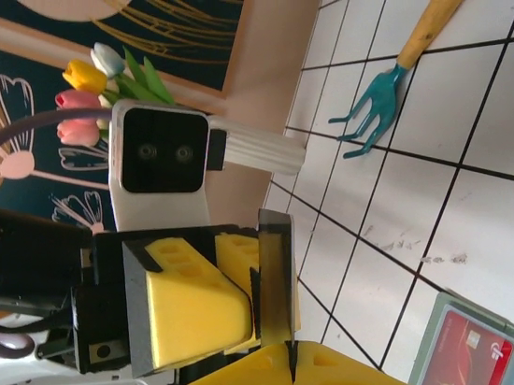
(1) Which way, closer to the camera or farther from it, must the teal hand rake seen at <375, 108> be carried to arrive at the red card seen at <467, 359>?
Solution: closer
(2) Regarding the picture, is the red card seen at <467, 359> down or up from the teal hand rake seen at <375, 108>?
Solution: down
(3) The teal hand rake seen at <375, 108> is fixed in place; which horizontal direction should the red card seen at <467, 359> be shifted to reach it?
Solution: left
